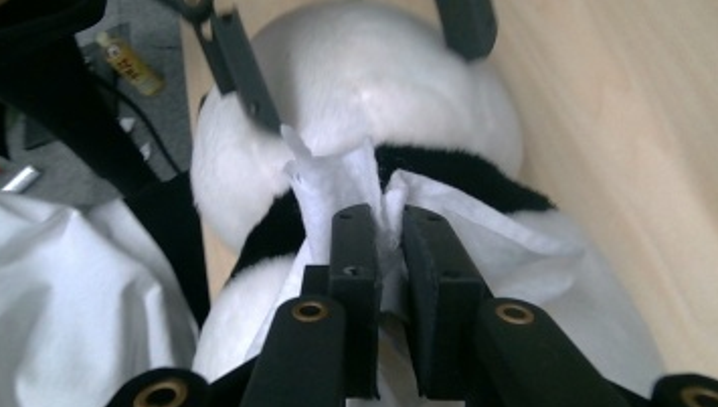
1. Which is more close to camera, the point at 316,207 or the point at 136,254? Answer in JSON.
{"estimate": "point at 316,207"}
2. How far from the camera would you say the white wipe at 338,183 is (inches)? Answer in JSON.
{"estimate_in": 4.3}
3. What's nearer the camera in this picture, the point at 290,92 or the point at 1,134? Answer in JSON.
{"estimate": "point at 290,92"}
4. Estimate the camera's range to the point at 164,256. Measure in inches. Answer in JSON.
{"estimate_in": 13.7}
